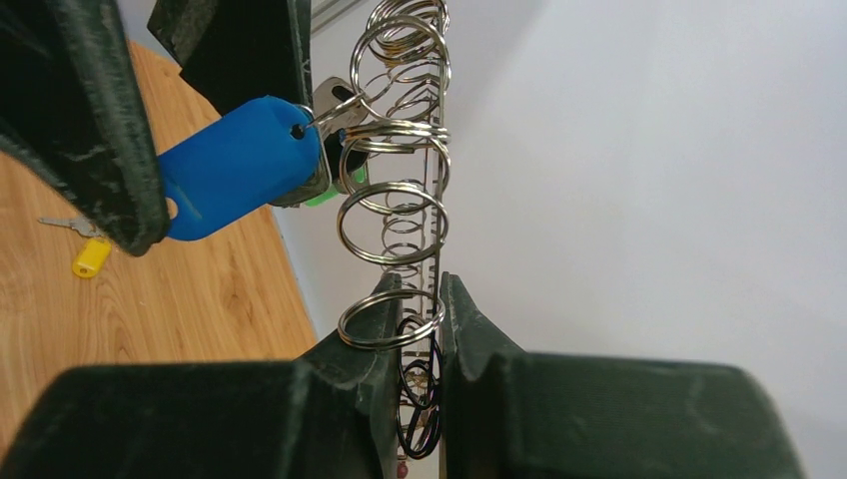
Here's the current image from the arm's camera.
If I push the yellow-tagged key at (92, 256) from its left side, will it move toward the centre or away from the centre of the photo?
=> toward the centre
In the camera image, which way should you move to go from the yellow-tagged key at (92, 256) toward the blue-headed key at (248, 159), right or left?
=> right
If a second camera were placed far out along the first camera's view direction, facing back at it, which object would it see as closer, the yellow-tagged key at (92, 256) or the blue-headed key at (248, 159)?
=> the yellow-tagged key
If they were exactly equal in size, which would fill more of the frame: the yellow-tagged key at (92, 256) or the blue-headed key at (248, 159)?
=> the blue-headed key
